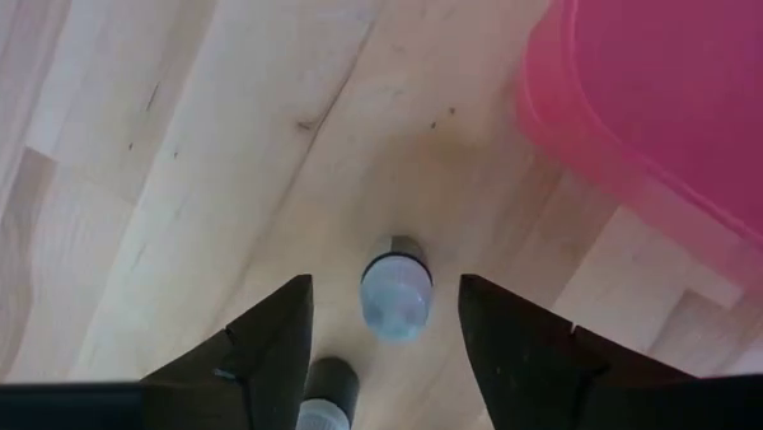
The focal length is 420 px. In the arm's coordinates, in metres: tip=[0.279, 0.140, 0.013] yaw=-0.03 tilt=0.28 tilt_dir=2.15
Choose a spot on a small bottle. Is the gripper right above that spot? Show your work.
Small bottle: pixel (396, 284)
Going straight down, the gripper lands at: (395, 297)
Offset right in the picture ≈ 0.001 m
Offset up in the picture ≈ 0.008 m
Picture right, in the arm's axes = (cos(yaw), sin(yaw)) = (cos(-0.03), sin(-0.03)) = (1.000, -0.030)
Picture up, in the arm's axes = (-sin(yaw), cos(yaw)) = (0.030, 1.000)
Move = offset right × picture right + offset up × picture up = 0.001 × (1.000, -0.030) + 0.008 × (0.030, 1.000) = (0.001, 0.008) m
Goal = tip + move = (0.279, 0.140) + (0.001, 0.008) = (0.280, 0.148) m
Distance to move = √(0.001² + 0.008²) = 0.008 m
Lined up (within 0.02 m)? 0.008 < 0.02, so yes
